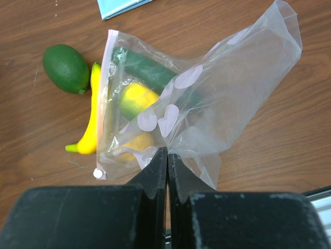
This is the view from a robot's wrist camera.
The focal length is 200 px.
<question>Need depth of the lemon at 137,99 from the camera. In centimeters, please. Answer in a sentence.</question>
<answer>From the lens, the lemon at 137,99 is about 28 centimeters away.</answer>
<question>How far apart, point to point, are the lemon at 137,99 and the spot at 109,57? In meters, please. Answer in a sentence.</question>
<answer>The vector from the lemon at 137,99 to the spot at 109,57 has a length of 0.09 meters.</answer>
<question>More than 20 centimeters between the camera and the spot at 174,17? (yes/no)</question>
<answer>Yes</answer>
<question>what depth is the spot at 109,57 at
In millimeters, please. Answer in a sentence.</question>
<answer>The camera is separated from the spot at 109,57 by 317 millimeters.</answer>
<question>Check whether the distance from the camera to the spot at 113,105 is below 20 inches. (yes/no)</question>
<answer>Yes</answer>
